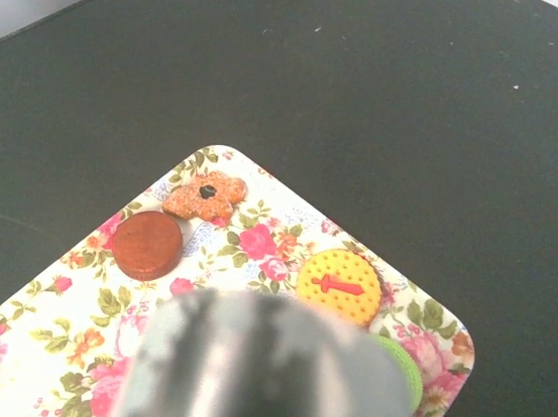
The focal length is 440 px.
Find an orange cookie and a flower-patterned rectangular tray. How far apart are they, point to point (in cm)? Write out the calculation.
Orange cookie: at (337, 277), depth: about 25.6 cm
Flower-patterned rectangular tray: at (28, 373), depth: about 24.8 cm
Offset across the image: about 18.6 cm
Depth offset = 25.6 - 24.8 = 0.8 cm
Straight-line distance = sqrt(offset across the image^2 + depth offset^2) = sqrt(18.6^2 + 0.8^2) = 18.6 cm
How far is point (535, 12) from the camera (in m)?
0.405
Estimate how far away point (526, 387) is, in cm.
23.4
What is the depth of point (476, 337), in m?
0.249
